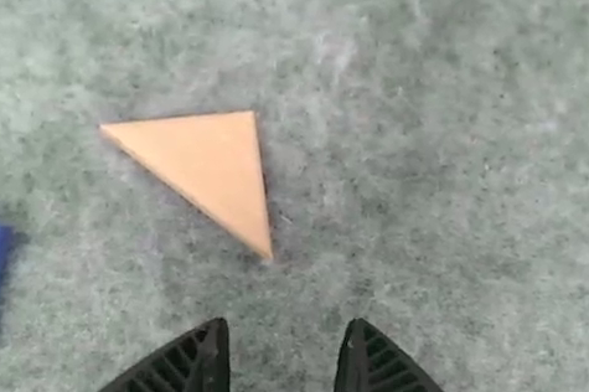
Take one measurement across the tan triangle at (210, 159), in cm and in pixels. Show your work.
Physical size ≈ 2.4 cm
Opposite edges: (183, 196), (249, 110)
Size in pixels = √((249 - 183)² + (196 - 110)²) = 108 px
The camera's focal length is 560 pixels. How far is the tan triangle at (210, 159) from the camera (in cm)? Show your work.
Distance = focal length × physical size / size in pixels = 560 × 2.4 / 108 = 12.4 cm
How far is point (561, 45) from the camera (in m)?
0.145
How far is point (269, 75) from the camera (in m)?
0.136
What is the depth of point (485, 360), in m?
0.142
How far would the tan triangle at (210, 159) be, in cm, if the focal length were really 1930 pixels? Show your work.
Distance = focal length × physical size / size in pixels = 1930 × 2.4 / 108 = 42.9 cm
